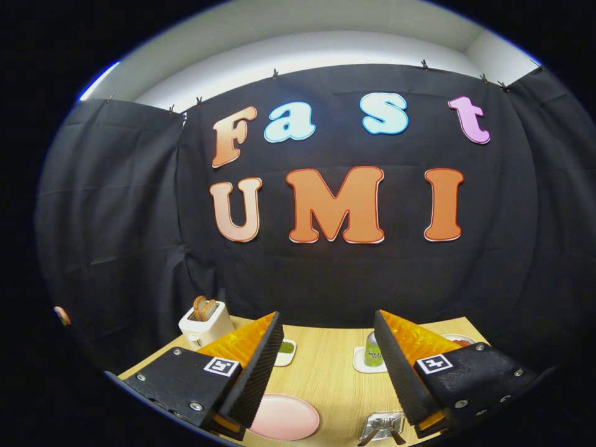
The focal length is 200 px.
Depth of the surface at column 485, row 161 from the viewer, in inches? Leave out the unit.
19
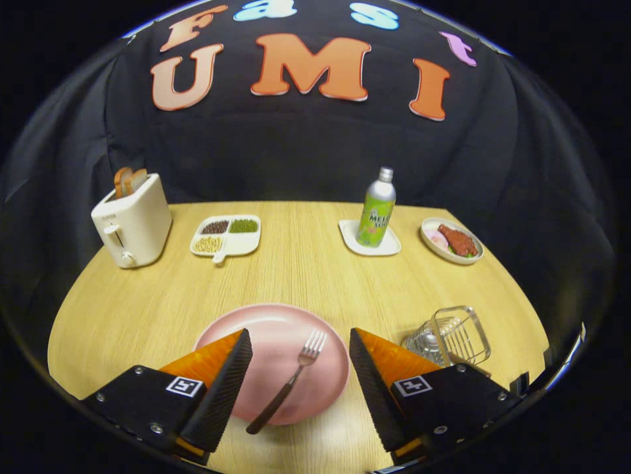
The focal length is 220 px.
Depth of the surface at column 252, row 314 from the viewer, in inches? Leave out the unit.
11
